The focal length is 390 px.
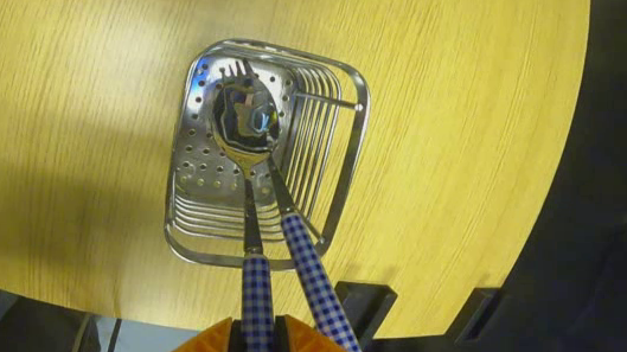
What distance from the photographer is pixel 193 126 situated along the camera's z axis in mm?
235

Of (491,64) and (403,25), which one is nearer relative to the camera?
(403,25)

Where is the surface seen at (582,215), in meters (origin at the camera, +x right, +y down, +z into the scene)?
(0.323, 0.053, 0.379)

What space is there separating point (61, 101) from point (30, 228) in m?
0.110

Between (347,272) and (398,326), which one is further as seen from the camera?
(398,326)

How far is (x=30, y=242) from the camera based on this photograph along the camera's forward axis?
227 mm

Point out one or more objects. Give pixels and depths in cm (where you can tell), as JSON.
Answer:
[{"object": "fork", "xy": [307, 262], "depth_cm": 16.3}, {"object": "wire cutlery holder", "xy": [343, 122]}, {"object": "spoon", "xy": [254, 225]}]

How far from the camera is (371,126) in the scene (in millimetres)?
275

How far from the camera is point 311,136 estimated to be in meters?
0.264

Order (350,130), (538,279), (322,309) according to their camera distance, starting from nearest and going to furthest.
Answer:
(322,309)
(350,130)
(538,279)

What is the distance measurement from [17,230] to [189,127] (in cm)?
16.0

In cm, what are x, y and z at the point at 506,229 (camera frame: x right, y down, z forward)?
(19.7, 6.1, 35.6)

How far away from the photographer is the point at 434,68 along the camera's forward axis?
0.275 meters

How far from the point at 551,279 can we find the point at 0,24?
0.591 metres

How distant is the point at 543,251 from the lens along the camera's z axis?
1.259 feet

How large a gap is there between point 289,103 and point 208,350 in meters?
0.186

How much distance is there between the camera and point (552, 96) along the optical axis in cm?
32.1

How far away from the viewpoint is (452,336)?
15.46 inches
